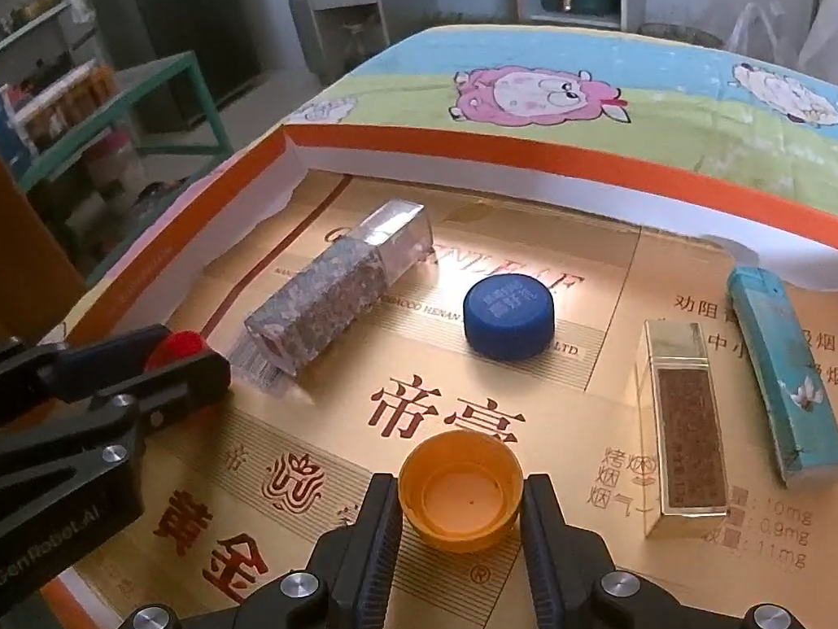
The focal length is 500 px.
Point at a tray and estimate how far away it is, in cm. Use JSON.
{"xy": [604, 201], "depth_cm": 19.2}
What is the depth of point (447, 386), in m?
0.16
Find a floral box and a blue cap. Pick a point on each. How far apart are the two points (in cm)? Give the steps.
Floral box: pixel (336, 294), depth ≈ 16.6 cm
Blue cap: pixel (508, 319), depth ≈ 15.4 cm
Offset across the image ≈ 5.8 cm
Depth offset = 16.6 - 15.4 = 1.2 cm
Distance = sqrt(offset across the image^2 + depth offset^2) = sqrt(5.8^2 + 1.2^2) = 5.9 cm
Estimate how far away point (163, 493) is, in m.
0.15
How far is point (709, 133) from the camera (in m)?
0.24
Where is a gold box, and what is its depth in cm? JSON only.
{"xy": [686, 441], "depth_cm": 11.6}
